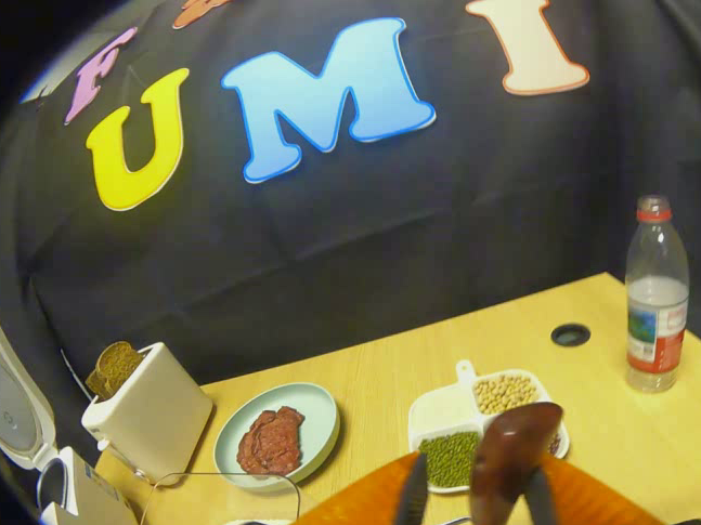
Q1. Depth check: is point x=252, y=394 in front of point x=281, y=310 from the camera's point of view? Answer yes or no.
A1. yes

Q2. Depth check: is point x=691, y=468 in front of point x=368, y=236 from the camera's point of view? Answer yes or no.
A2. yes

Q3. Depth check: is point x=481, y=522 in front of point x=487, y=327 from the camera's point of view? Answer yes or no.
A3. yes

